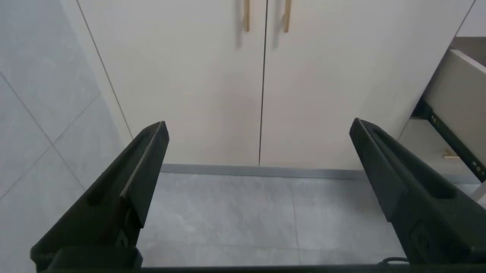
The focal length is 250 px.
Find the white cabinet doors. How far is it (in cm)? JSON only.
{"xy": [190, 75], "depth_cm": 64.8}
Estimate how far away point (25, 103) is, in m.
0.468
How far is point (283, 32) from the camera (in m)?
0.564
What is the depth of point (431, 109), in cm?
63.2
